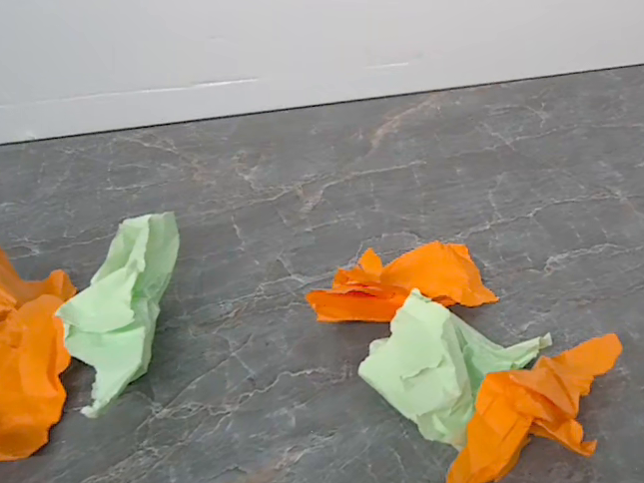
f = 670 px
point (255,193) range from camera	16 inches.
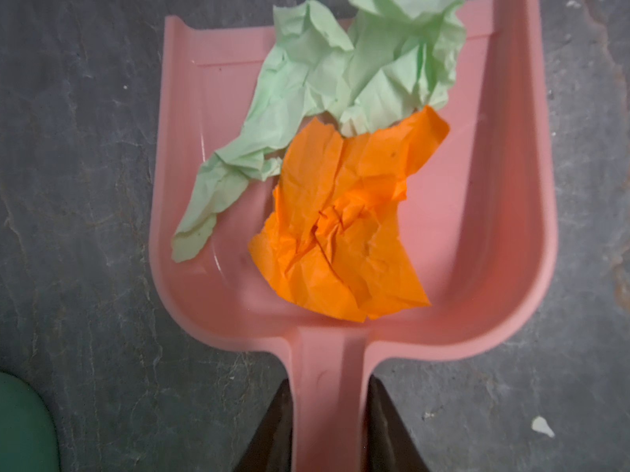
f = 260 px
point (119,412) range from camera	6 inches.
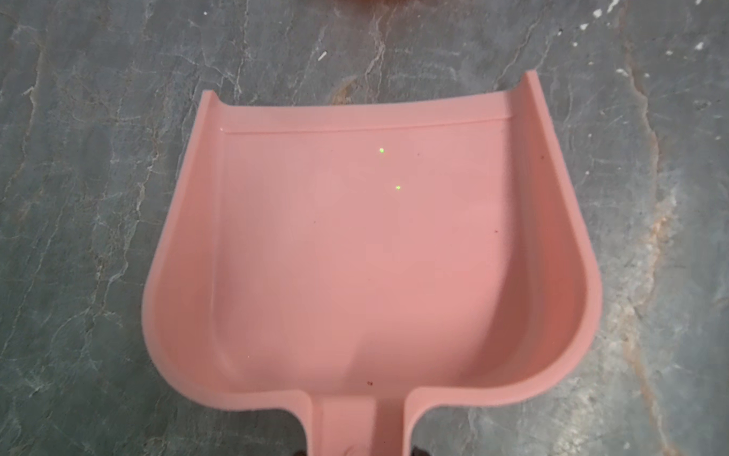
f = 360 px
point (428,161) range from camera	6 inches.
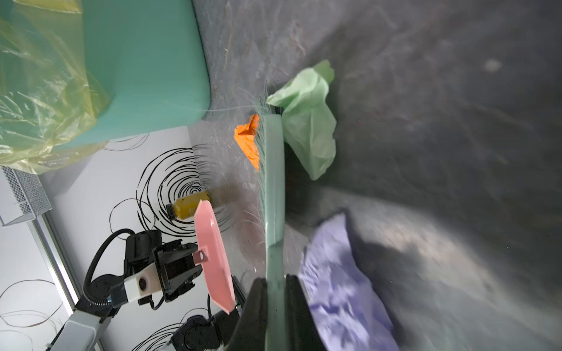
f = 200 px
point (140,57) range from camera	9 inches.
